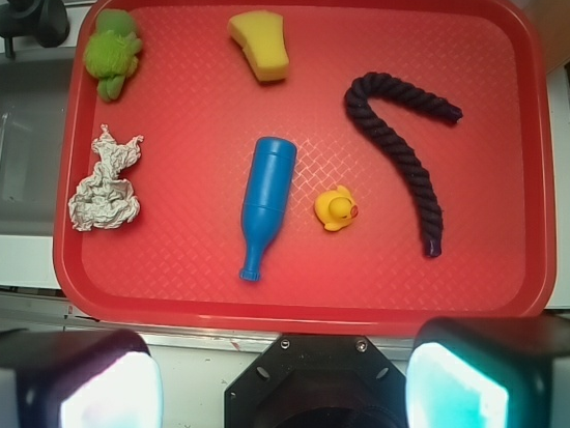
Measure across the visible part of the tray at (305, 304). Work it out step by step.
Actual size ≈ 43.3 cm
Edge pixels: (65, 145), (551, 164)
Apparent size = √((551 - 65)² + (164 - 145)²) = 486 px
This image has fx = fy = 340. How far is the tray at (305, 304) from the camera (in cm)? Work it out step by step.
Depth = focal length × actual size / apparent size = 340 × 43.3 / 486 = 30.3 cm
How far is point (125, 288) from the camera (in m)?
0.306
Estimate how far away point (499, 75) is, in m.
0.299
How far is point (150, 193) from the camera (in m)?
0.310
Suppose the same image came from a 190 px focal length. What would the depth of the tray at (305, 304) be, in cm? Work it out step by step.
Depth = focal length × actual size / apparent size = 190 × 43.3 / 486 = 16.9 cm
